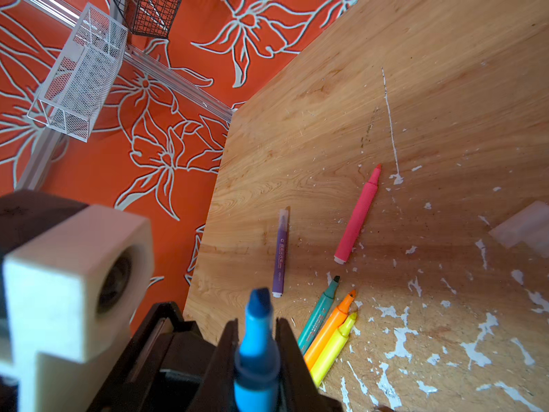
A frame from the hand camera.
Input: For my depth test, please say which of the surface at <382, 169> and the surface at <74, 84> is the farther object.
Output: the surface at <74, 84>
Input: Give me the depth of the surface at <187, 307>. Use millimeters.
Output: 617 millimeters
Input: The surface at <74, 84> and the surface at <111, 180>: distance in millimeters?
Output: 227 millimeters
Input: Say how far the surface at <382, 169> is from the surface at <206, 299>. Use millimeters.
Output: 465 millimeters
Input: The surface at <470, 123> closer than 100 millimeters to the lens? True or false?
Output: false
